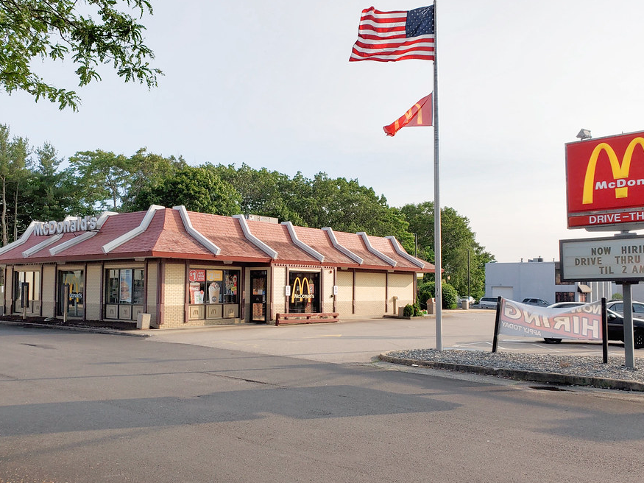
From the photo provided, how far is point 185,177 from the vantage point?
52465 mm

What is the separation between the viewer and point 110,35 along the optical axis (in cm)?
697

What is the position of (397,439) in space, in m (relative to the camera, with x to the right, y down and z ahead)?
(0.93, 2.45, 7.04)

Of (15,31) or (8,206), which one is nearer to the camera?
(15,31)

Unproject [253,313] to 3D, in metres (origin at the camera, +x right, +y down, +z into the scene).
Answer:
(-3.45, 3.62, 28.78)

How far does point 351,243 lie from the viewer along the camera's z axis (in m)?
37.0

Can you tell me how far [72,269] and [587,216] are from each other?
2387 cm

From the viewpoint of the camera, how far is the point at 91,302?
27.0m

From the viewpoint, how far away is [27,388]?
10.0 metres

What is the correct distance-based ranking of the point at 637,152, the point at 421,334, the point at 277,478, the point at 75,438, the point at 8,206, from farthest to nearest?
the point at 8,206, the point at 421,334, the point at 637,152, the point at 75,438, the point at 277,478

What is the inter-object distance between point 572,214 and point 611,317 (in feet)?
25.5

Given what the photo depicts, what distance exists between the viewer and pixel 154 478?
5504 millimetres

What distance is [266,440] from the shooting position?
22.6 ft

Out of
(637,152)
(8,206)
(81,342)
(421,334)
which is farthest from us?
(8,206)

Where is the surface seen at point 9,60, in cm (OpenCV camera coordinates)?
(-393, -228, 720)

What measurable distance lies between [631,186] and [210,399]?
10.0 meters

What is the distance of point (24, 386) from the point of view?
33.6 ft

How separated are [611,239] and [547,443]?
24.8ft

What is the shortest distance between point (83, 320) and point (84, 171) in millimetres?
41320

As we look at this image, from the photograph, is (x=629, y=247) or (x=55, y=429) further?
(x=629, y=247)

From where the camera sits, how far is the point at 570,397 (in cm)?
1015

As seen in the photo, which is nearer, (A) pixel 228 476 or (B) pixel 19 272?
(A) pixel 228 476

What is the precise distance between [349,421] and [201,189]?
46484 millimetres
